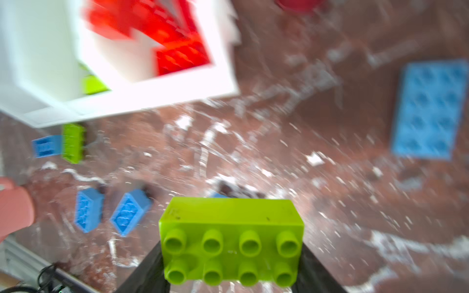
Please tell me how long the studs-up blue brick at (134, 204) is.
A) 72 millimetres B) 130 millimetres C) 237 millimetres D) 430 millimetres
A
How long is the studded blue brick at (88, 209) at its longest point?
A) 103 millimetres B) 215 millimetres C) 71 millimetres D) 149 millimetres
C
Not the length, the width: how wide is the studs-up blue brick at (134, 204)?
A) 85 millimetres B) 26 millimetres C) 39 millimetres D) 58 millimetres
C
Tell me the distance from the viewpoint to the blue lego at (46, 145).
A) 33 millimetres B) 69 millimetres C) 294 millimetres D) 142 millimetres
C
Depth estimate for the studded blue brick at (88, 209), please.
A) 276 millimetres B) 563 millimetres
A
